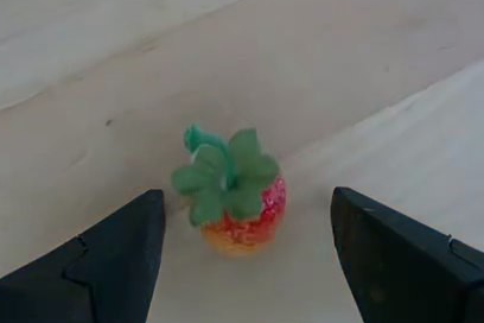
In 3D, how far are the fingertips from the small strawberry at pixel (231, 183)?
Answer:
1.4 cm.
